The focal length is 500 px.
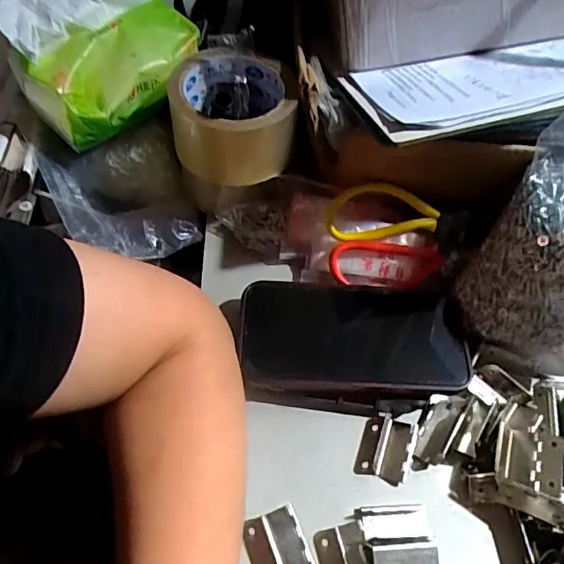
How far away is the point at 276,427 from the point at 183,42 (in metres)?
0.292

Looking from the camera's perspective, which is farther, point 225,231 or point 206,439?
point 225,231

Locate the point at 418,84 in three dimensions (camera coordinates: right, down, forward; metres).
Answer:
(0.096, -0.139, 0.349)

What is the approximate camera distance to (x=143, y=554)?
0.245 meters

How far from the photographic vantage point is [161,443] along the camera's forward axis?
262mm

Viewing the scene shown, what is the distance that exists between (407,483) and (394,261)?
0.161m

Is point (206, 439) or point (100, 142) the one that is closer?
point (206, 439)

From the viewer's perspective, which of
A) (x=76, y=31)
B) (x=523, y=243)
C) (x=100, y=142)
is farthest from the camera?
(x=100, y=142)

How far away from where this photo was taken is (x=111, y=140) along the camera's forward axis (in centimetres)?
40.7

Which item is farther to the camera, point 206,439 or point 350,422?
point 350,422

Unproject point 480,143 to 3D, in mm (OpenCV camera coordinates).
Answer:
(133, -93, 333)

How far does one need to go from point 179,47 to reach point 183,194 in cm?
12.0

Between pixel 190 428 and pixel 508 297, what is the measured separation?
0.230m

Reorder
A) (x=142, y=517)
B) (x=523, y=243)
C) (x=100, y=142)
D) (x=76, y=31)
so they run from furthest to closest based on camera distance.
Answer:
1. (x=100, y=142)
2. (x=76, y=31)
3. (x=523, y=243)
4. (x=142, y=517)

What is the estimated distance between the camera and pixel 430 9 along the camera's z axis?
1.076ft

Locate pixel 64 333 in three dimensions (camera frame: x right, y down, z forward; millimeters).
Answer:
(-104, 25, 238)

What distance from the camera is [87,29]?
36.7 centimetres

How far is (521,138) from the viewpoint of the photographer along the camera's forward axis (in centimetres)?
33.1

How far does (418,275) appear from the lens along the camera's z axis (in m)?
0.388

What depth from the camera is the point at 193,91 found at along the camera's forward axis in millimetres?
383

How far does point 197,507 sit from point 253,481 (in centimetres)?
7.0

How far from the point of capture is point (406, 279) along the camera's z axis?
38.9 centimetres

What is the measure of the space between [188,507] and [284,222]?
9.42 inches
